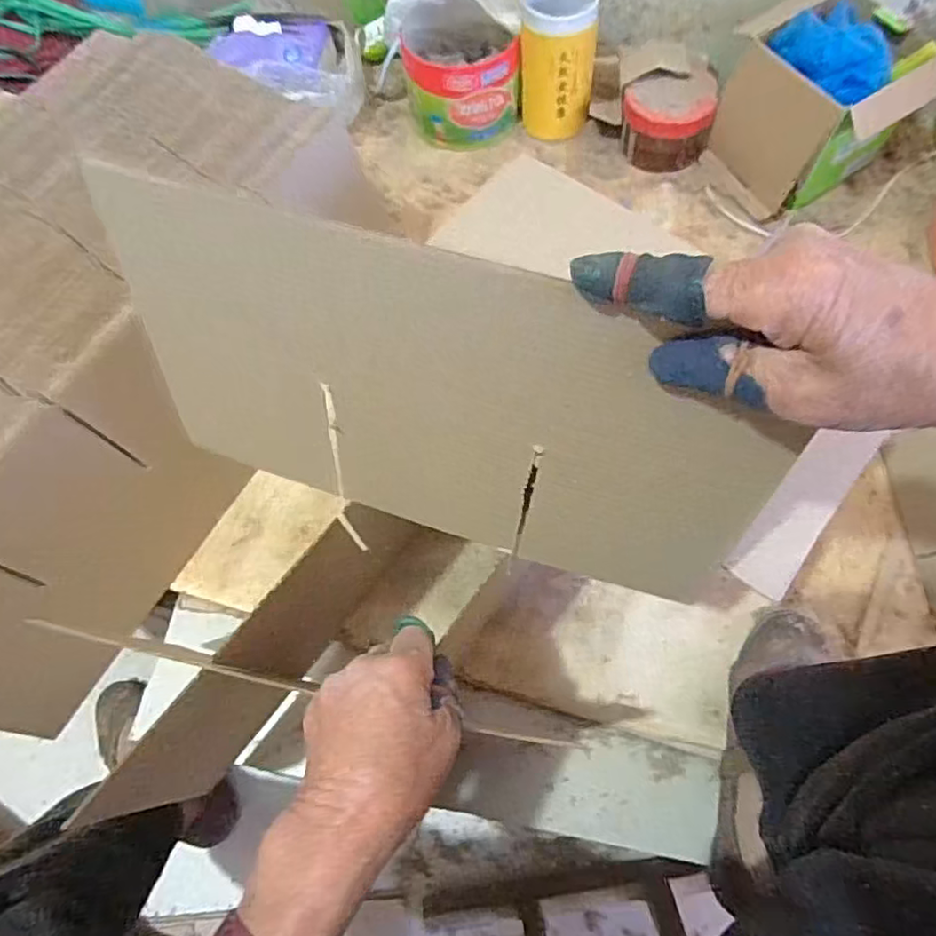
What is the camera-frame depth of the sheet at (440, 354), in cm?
30.8
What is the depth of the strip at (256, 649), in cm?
43.5
